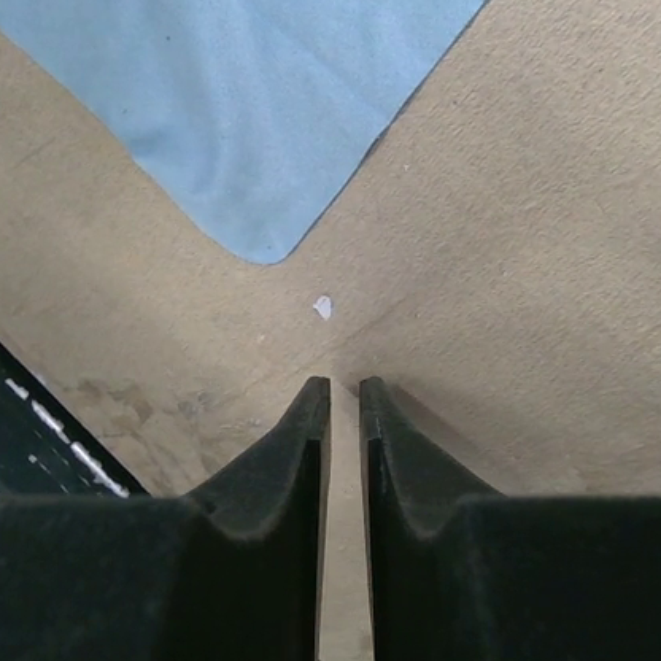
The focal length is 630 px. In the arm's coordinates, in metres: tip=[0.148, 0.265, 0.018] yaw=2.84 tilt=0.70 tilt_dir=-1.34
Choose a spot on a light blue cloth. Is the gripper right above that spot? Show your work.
Light blue cloth: at (248, 61)
Going straight down, the gripper lands at: (359, 374)
Offset right in the image ≈ -0.025 m
Offset up in the image ≈ 0.075 m
Image right, in the arm's axes = (cos(yaw), sin(yaw)) = (cos(2.84), sin(2.84)) = (-0.955, 0.297)
Image up, in the arm's axes = (-sin(yaw), cos(yaw)) = (-0.297, -0.955)
Move = offset right · image right + offset up · image up = -0.025 · (-0.955, 0.297) + 0.075 · (-0.297, -0.955) = (0.002, -0.079) m
Target = tip + move = (0.148, 0.265) + (0.002, -0.079) = (0.150, 0.186) m
Distance to move = √(0.002² + (-0.079)²) = 0.079 m
Lined up (within 0.02 m)? 0.079 ≥ 0.02, so no
